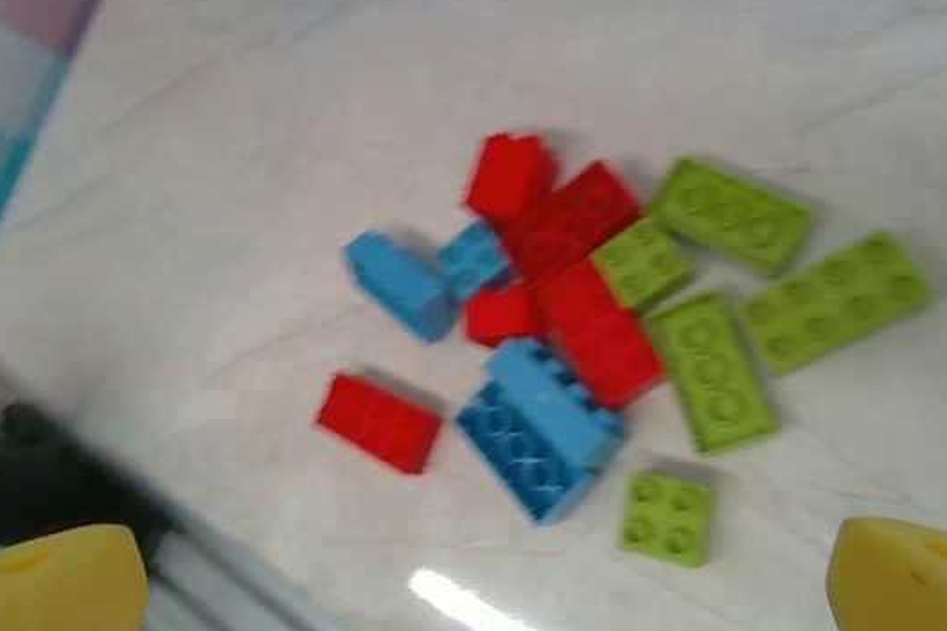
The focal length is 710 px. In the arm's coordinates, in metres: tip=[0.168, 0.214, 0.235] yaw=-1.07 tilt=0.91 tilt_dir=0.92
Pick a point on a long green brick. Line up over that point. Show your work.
Long green brick: at (725, 405)
Spot straight below the gripper: (743, 545)
Gap right in the picture ≈ 0.001 m
Gap up in the picture ≈ 0.054 m
Picture right, in the arm's axes = (cos(yaw), sin(yaw)) = (cos(-1.07), sin(-1.07)) = (0.480, -0.877)
Picture up, in the arm's axes = (-sin(yaw), cos(yaw)) = (0.877, 0.480)
Move = gap right × picture right + gap up × picture up = 0.001 × (0.480, -0.877) + 0.054 × (0.877, 0.480) = (0.048, 0.025) m
Target = tip + move = (0.168, 0.214) + (0.048, 0.025) = (0.216, 0.239) m
Length of the move = √(0.048² + 0.025²) = 0.054 m
Lined up already (within 0.02 m)? 0.054 ≥ 0.02, so no
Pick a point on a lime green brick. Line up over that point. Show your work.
Lime green brick: at (868, 284)
Spot straight below the gripper: (743, 545)
Gap right in the picture ≈ 0.060 m
Gap up in the picture ≈ 0.093 m
Picture right, in the arm's axes = (cos(yaw), sin(yaw)) = (cos(-1.07), sin(-1.07)) = (0.480, -0.877)
Picture up, in the arm's axes = (-sin(yaw), cos(yaw)) = (0.877, 0.480)
Move = gap right × picture right + gap up × picture up = 0.060 × (0.480, -0.877) + 0.093 × (0.877, 0.480) = (0.110, -0.008) m
Target = tip + move = (0.168, 0.214) + (0.110, -0.008) = (0.278, 0.206) m
Length of the move = √(0.110² + (-0.008)²) = 0.110 m
Lined up already (within 0.02 m)? 0.110 ≥ 0.02, so no
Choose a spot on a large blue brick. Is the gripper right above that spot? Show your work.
Large blue brick: at (390, 272)
Spot straight below the gripper: (743, 545)
Gap right in the picture ≈ -0.148 m
Gap up in the picture ≈ 0.131 m
Picture right, in the arm's axes = (cos(yaw), sin(yaw)) = (cos(-1.07), sin(-1.07)) = (0.480, -0.877)
Picture up, in the arm's axes = (-sin(yaw), cos(yaw)) = (0.877, 0.480)
Move = gap right × picture right + gap up × picture up = -0.148 × (0.480, -0.877) + 0.131 × (0.877, 0.480) = (0.044, 0.193) m
Target = tip + move = (0.168, 0.214) + (0.044, 0.193) = (0.212, 0.407) m
Length of the move = √(0.044² + 0.193²) = 0.198 m
Lined up (within 0.02 m)? 0.198 ≥ 0.02, so no
